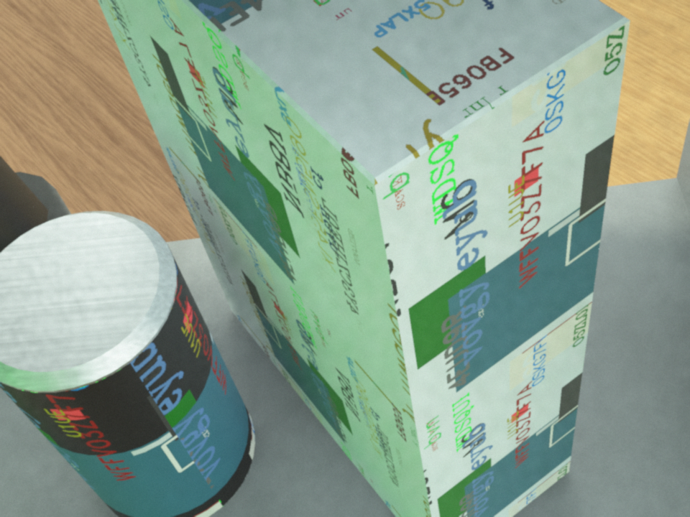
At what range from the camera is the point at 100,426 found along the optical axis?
0.290 metres

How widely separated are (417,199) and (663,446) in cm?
22.6

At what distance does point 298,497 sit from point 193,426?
0.227 ft

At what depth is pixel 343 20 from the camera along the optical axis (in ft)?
0.635

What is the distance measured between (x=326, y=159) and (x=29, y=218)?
1.783ft

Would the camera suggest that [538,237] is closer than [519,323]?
Yes

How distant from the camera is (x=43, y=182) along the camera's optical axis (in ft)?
2.441

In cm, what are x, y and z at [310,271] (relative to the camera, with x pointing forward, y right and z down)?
(24.8, -0.9, 0.3)

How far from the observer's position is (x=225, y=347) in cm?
41.2

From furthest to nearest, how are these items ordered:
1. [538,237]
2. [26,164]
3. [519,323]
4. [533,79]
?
[26,164] → [519,323] → [538,237] → [533,79]

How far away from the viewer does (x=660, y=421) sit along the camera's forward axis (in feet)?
1.199

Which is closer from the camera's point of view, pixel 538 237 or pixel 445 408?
pixel 538 237

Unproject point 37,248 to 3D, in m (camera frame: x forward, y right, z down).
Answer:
(0.298, -0.097, -0.003)

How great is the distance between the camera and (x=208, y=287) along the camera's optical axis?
0.433 meters

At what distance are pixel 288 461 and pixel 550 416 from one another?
118mm

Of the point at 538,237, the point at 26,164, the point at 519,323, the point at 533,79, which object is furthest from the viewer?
the point at 26,164

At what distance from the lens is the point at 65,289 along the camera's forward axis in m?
0.287

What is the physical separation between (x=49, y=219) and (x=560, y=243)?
1.796 ft

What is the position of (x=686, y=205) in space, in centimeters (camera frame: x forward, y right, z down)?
(42.3, 15.2, -2.4)

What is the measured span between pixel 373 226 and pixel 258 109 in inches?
1.63

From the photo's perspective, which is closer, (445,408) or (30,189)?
(445,408)

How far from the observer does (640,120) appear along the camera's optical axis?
2104mm

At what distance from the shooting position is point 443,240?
0.194 metres
